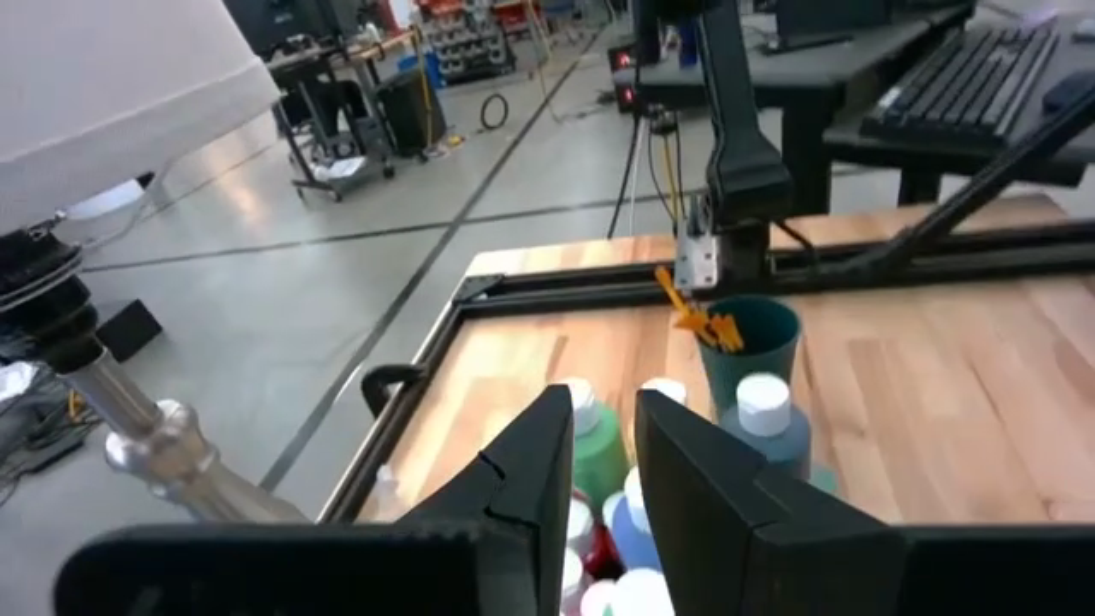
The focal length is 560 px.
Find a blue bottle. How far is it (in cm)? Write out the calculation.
Position in the image: (765, 421)
Edge pixels: (736, 392), (810, 445)
Apparent span = √((810 − 736)² + (445 − 392)²) = 91 px
Actual span ≈ 5.0 cm
Distance from the camera = focal length × actual span ÷ apparent span = 560 × 5.0 ÷ 91 = 30.8 cm
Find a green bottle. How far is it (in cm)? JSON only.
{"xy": [603, 464], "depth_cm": 33.8}
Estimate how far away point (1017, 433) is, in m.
0.428
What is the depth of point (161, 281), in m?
3.546
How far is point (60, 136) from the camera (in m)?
0.135
